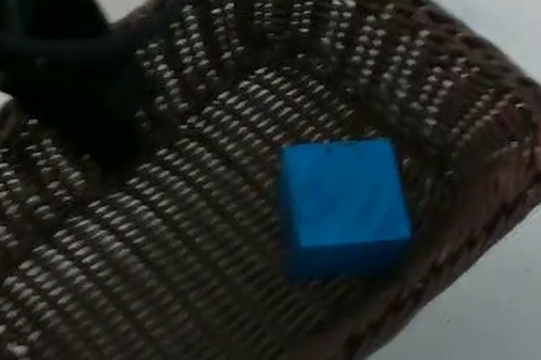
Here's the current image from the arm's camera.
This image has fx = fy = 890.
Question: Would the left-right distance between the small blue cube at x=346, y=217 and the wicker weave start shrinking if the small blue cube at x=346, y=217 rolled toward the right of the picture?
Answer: no

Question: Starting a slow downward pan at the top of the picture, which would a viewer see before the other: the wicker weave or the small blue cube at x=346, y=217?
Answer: the small blue cube

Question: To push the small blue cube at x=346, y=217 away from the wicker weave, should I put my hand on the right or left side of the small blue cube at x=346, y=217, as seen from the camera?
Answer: left

